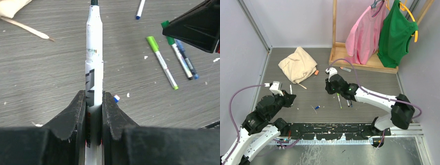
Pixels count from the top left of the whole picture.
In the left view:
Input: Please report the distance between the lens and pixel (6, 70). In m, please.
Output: Approximately 0.330 metres.
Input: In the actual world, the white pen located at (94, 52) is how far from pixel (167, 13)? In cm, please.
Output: Approximately 49.6 centimetres.
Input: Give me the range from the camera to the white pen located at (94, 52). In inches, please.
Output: Approximately 3.8 inches.
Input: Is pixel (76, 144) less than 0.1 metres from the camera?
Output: Yes.
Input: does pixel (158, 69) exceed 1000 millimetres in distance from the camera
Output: No.
